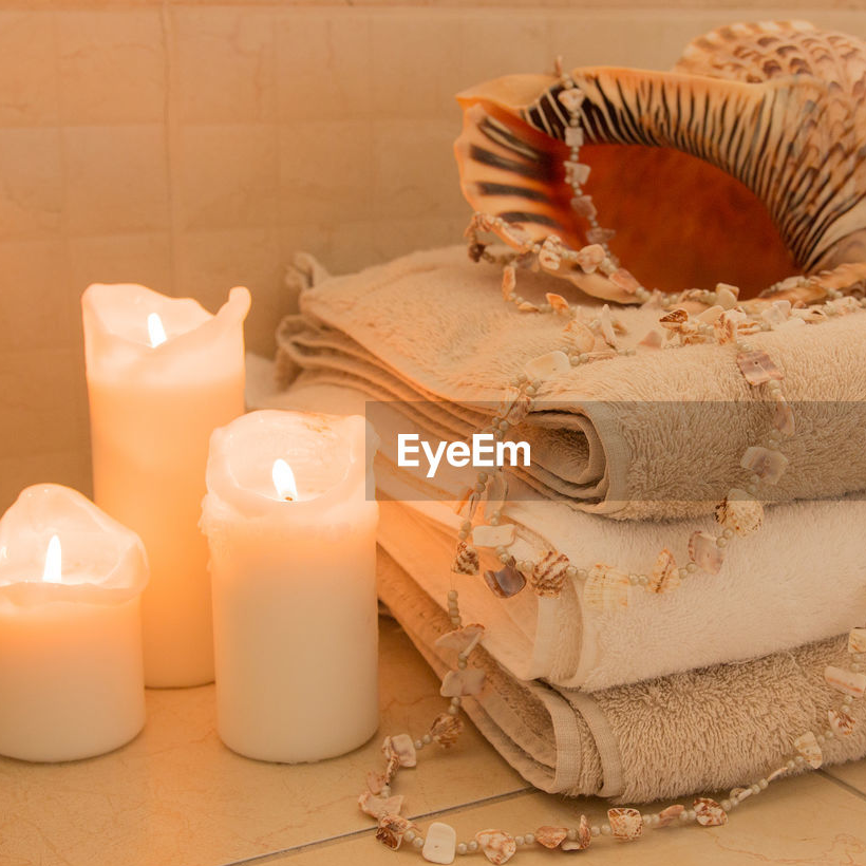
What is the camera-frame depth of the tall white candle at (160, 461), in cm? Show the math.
Opposite edges: (167, 296), (157, 686)
Actual size across the view ≈ 20.8 cm
Apparent size = √((167 − 157)² + (686 − 296)²) = 390 px
Focal length ≈ 1270 px
Distance = focal length × actual size ÷ apparent size = 1270 × 20.8 ÷ 390 = 67.7 cm
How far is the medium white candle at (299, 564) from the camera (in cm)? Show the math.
Opposite edges: (288, 411), (290, 764)
Actual size across the view ≈ 16.9 cm
Apparent size = √((290 − 288)² + (764 − 411)²) = 353 px
Distance = focal length × actual size ÷ apparent size = 1270 × 16.9 ÷ 353 = 60.8 cm
